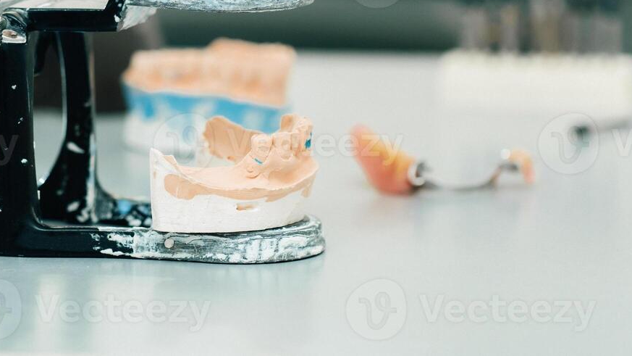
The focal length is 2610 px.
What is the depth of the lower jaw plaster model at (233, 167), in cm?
92.8
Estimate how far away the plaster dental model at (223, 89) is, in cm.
110.5
